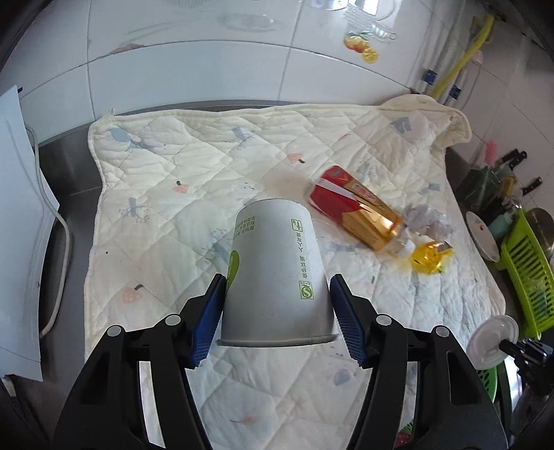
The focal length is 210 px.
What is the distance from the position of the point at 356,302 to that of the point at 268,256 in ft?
0.162

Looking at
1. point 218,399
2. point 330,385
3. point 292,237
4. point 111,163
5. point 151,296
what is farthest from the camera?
point 111,163

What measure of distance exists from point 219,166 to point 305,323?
0.308 meters

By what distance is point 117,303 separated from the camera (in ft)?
0.588

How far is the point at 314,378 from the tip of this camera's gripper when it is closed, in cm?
14.4

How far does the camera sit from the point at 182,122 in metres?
0.269

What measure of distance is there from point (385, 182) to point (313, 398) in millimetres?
413

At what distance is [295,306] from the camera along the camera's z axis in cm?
9.4

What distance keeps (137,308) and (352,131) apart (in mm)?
472

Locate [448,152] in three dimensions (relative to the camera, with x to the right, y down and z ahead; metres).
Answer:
(0.598, -0.249, 0.542)

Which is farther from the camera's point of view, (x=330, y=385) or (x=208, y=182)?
(x=208, y=182)

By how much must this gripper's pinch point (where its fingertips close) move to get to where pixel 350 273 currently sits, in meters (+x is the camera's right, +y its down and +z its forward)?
(0.098, 0.034, 0.144)

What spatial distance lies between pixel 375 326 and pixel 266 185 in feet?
0.990

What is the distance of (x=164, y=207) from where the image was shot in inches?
10.93

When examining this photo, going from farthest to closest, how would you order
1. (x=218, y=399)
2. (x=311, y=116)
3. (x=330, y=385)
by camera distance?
(x=311, y=116), (x=330, y=385), (x=218, y=399)

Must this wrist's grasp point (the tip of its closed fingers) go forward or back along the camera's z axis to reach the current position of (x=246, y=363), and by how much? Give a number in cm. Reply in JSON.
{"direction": "forward", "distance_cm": 5.0}

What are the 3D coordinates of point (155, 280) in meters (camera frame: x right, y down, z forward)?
(-0.142, 0.066, 0.211)

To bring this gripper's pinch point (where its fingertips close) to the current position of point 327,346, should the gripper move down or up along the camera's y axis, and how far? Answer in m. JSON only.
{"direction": "down", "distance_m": 0.103}

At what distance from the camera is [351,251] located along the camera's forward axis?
29.9 cm

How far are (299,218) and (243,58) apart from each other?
28.9 cm

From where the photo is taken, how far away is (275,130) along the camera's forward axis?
1.134 feet

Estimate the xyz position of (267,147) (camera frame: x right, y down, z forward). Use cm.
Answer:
(-2.1, -13.4, 36.2)

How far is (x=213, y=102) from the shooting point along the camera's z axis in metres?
0.294

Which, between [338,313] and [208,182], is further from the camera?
[208,182]

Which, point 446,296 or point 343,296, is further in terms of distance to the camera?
point 446,296

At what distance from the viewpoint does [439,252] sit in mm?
282

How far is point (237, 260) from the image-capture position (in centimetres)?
11.6
